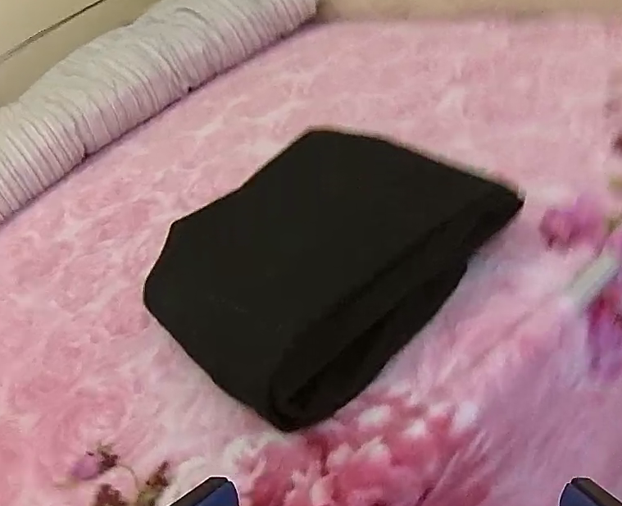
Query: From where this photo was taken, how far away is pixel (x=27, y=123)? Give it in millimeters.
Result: 1041 mm
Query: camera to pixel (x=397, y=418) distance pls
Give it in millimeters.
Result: 323 mm
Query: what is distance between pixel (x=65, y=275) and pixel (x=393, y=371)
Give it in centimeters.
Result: 50.8 cm
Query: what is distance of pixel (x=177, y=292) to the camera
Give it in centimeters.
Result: 48.7 cm
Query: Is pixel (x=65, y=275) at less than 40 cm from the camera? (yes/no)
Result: no
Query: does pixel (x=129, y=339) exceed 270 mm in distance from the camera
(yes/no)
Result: yes
